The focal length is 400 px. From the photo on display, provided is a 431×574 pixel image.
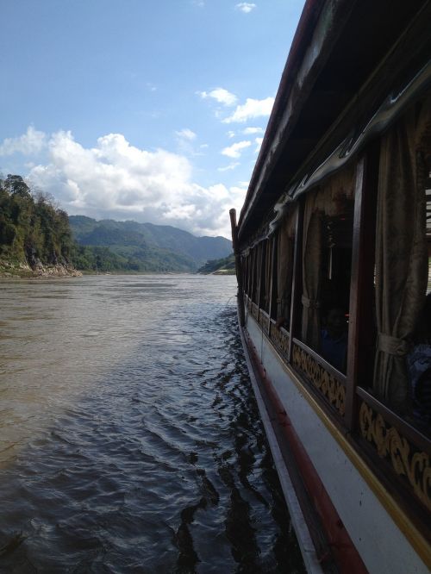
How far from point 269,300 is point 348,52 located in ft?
18.1

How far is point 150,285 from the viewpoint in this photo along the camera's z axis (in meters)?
69.0

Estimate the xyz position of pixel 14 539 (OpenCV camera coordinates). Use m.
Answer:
(-1.86, 2.33, 3.69)

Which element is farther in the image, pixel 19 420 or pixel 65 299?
pixel 65 299

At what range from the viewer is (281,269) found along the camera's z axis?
6297 mm

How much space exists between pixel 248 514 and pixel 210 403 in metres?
3.45

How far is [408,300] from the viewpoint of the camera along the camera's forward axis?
2.31m

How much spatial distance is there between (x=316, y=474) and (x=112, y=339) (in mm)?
12086

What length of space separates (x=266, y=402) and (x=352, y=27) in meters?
5.13

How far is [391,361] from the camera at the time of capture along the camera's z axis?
7.79 feet

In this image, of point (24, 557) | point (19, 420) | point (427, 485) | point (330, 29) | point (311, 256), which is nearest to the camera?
point (427, 485)

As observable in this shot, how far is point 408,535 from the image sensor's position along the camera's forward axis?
6.03 ft

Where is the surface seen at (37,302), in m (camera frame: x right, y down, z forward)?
(-13.40, 1.14, 30.14)

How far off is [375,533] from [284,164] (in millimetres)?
3874

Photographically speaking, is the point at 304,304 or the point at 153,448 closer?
the point at 304,304

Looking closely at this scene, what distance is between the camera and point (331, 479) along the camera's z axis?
304 cm

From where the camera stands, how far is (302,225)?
4.81 meters

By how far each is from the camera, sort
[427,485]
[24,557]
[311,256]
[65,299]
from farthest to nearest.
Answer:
1. [65,299]
2. [311,256]
3. [24,557]
4. [427,485]

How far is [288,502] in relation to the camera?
3.55 meters

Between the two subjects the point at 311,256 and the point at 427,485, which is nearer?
the point at 427,485

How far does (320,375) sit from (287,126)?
2.22 m

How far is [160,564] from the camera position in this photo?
3389mm

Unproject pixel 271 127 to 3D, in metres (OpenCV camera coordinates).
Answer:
(0.55, -1.55, 3.87)
